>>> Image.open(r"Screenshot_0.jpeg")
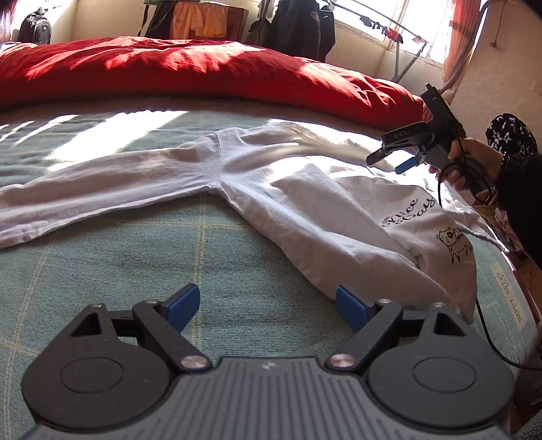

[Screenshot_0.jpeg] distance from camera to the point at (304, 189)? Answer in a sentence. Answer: The z-distance from the camera to the point at (304, 189) is 12.5 in.
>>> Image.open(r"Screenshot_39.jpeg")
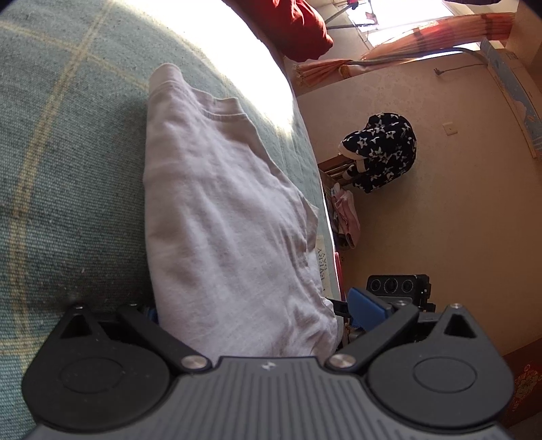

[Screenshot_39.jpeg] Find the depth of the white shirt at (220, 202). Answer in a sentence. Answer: From where the picture was taken, the white shirt at (220, 202) is about 6.1 in away.
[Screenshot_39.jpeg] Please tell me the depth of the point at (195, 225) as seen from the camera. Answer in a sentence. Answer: The distance from the camera to the point at (195, 225) comes out to 4.9 in.
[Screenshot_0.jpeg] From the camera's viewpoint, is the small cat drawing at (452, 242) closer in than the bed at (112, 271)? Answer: no
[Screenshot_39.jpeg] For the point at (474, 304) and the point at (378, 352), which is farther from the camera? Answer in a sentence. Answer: Out of the point at (474, 304) and the point at (378, 352), the one further from the camera is the point at (474, 304).
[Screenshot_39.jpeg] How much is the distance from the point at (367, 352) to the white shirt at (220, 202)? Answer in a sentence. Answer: The distance of the point at (367, 352) from the white shirt at (220, 202) is about 4.7 in.
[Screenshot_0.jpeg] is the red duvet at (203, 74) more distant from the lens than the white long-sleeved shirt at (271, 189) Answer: yes
